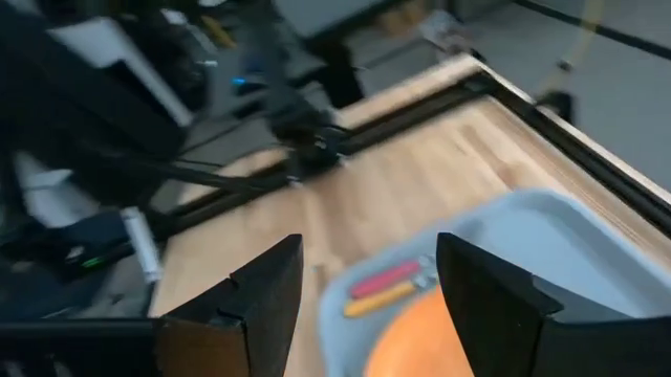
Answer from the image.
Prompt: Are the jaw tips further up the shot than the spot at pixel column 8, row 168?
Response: no

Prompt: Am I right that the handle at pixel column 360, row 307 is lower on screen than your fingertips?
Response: yes

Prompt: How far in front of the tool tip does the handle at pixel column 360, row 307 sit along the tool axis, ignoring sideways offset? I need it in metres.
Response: 0.263 metres

